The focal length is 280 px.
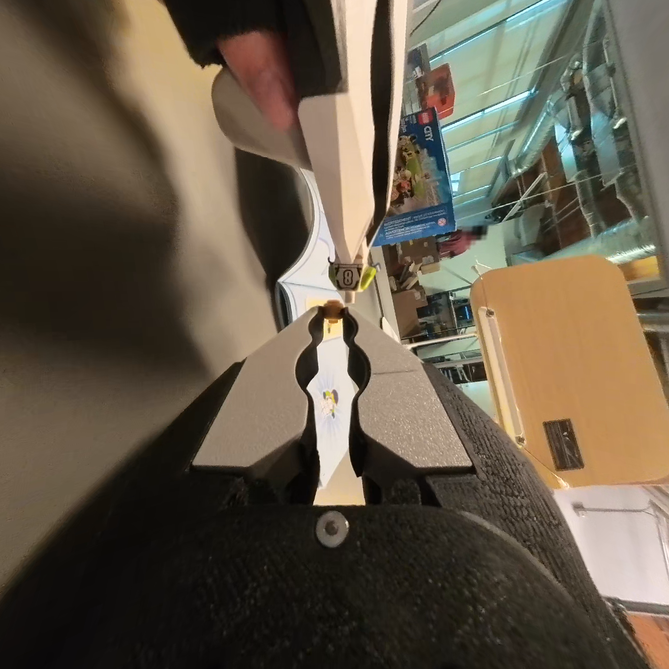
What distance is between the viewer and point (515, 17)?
3.150 meters

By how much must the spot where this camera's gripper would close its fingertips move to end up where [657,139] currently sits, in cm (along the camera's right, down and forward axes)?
(236.6, -141.5, 190.3)

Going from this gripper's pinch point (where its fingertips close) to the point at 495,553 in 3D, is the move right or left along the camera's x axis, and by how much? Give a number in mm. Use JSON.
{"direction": "right", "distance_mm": 27}

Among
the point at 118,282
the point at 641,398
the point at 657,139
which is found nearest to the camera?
the point at 118,282

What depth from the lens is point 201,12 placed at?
0.069 m

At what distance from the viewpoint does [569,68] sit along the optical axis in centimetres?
314.9

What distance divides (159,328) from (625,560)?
6.410m

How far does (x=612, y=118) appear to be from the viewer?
8.717ft

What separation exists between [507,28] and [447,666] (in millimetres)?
5229

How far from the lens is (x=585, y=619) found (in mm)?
43

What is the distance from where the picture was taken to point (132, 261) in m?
0.098

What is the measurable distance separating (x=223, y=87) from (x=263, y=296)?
95 mm

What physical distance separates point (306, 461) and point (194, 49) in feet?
0.379

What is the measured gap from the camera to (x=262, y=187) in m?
0.190

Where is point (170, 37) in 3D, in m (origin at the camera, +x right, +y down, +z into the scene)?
(-0.079, -0.143, 0.136)

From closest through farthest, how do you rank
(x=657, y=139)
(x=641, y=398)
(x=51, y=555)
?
1. (x=51, y=555)
2. (x=641, y=398)
3. (x=657, y=139)

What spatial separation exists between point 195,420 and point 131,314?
0.153ft

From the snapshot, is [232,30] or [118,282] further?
[118,282]

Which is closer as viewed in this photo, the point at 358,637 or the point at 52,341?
the point at 358,637

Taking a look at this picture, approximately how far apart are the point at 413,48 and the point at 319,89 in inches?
153.94

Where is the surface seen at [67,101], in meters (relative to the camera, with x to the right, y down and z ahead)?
(-0.084, -0.073, 0.088)

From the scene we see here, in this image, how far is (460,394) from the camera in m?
0.083

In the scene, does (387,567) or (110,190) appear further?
(110,190)

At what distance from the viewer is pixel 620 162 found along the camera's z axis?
8.858ft

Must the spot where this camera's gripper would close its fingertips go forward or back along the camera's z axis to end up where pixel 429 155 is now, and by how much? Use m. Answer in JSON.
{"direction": "forward", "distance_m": 0.271}

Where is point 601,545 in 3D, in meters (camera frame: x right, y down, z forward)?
(3.782, 2.982, 3.974)

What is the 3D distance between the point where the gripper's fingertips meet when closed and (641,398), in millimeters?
532
